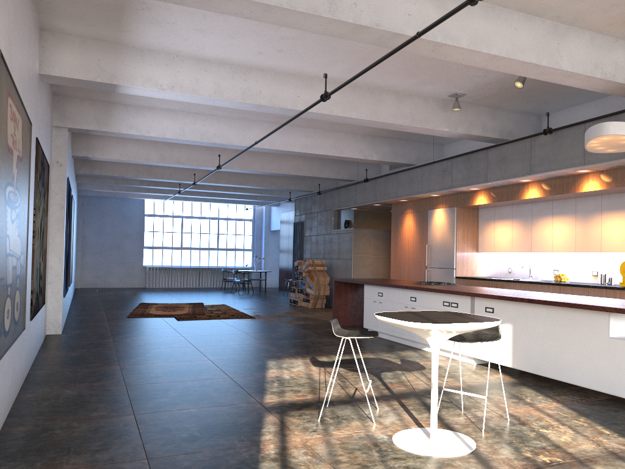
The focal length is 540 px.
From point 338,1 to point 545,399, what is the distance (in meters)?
4.29

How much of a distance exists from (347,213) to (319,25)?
32.1ft

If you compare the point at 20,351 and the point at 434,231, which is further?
the point at 434,231

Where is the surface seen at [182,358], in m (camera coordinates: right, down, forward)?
(-2.02, 1.48, 7.14)

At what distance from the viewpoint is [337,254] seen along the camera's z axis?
584 inches

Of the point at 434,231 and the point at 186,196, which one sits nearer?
the point at 434,231

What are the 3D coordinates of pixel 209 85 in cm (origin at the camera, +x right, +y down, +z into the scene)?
(-167, -214, 718)

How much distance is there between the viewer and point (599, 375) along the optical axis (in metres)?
5.34

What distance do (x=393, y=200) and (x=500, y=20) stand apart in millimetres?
7053

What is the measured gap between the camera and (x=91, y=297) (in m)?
16.7

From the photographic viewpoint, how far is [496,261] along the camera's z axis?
1092 cm

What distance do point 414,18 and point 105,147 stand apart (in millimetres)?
9022

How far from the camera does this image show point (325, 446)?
155 inches

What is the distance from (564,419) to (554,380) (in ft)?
5.49

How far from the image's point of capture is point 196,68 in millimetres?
7107

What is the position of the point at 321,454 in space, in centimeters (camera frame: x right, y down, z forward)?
(-9, 145, 378)

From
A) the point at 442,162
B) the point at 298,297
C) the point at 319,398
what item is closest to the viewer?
the point at 319,398

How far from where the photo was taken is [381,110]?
827cm

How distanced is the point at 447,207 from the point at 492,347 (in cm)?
489

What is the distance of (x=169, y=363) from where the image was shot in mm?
6807

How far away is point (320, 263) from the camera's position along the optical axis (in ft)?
48.7

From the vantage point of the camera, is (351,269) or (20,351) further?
(351,269)

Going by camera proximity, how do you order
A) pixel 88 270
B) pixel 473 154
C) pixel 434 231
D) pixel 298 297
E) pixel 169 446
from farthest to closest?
pixel 88 270, pixel 298 297, pixel 434 231, pixel 473 154, pixel 169 446
